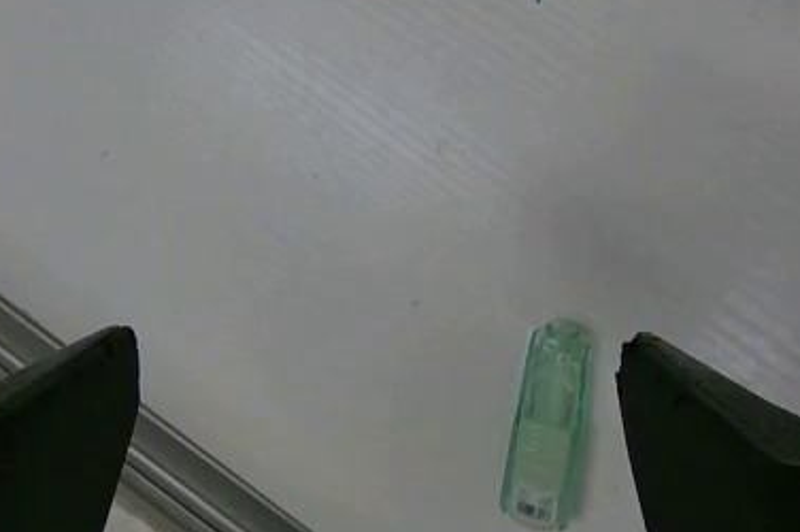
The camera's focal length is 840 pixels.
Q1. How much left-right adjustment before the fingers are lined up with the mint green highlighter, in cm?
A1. 5.4 centimeters right.

